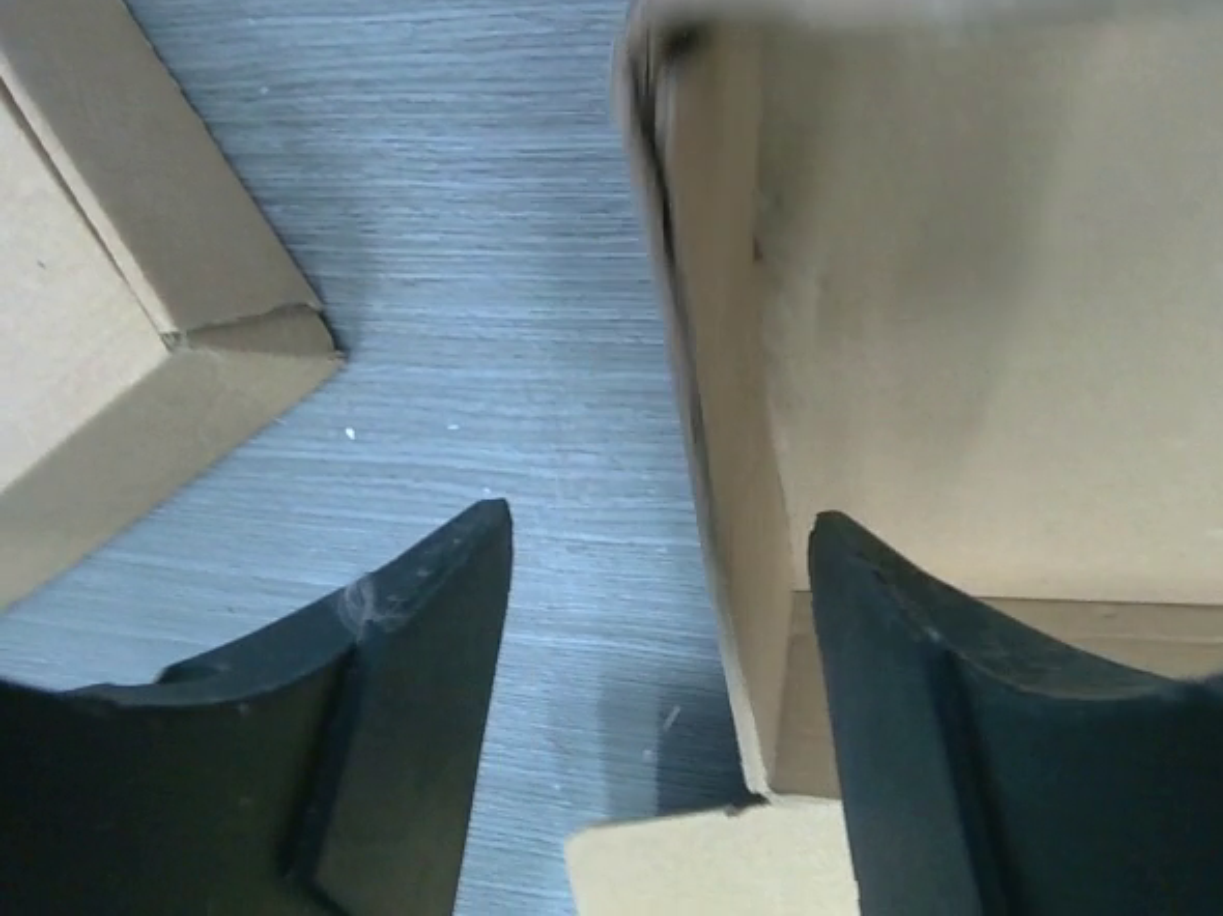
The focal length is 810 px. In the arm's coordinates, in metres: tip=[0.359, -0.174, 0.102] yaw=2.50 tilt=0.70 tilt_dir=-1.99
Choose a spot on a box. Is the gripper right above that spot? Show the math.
Box: pixel (979, 181)
Where the gripper would land: (712, 422)
Offset right in the picture ~ 0.067 m
Offset up in the picture ~ 0.065 m
Picture right, in the arm's axes = (cos(yaw), sin(yaw)) = (cos(2.50), sin(2.50)) = (-0.801, 0.598)
Picture up, in the arm's axes = (-sin(yaw), cos(yaw)) = (-0.598, -0.801)
Move = offset right * picture right + offset up * picture up = 0.067 * (-0.801, 0.598) + 0.065 * (-0.598, -0.801) = (-0.093, -0.012) m
Goal = tip + move = (0.359, -0.174) + (-0.093, -0.012) = (0.266, -0.186) m
Distance to move = sqrt((-0.093)**2 + (-0.012)**2) = 0.094 m
Lined up (within 0.02 m)? 0.094 >= 0.02, so no
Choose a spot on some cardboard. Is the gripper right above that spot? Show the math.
Cardboard: pixel (162, 330)
Where the gripper would land: (712, 422)
Offset right in the picture ~ -0.128 m
Offset up in the picture ~ 0.028 m
Picture right, in the arm's axes = (cos(yaw), sin(yaw)) = (cos(2.50), sin(2.50)) = (-0.801, 0.598)
Picture up, in the arm's axes = (-sin(yaw), cos(yaw)) = (-0.598, -0.801)
Move = offset right * picture right + offset up * picture up = -0.128 * (-0.801, 0.598) + 0.028 * (-0.598, -0.801) = (0.086, -0.099) m
Goal = tip + move = (0.359, -0.174) + (0.086, -0.099) = (0.445, -0.273) m
Distance to move = sqrt(0.086**2 + (-0.099)**2) = 0.131 m
Lined up (within 0.02 m)? 0.131 >= 0.02, so no
